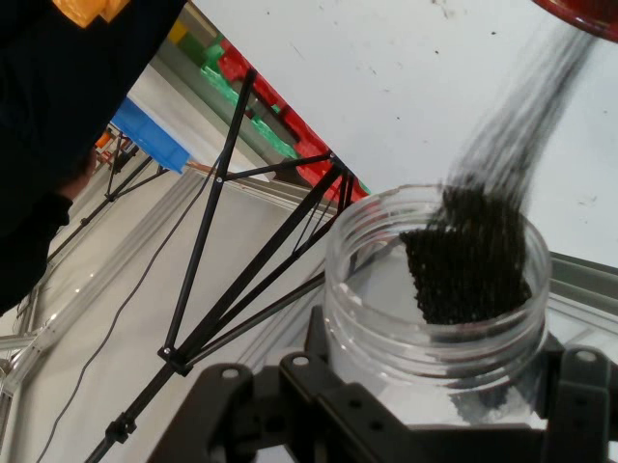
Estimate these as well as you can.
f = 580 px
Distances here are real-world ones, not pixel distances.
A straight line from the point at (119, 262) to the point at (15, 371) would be 68 cm long.
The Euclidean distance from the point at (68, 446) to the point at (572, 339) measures 157 cm.
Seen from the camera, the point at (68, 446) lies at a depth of 179 cm.
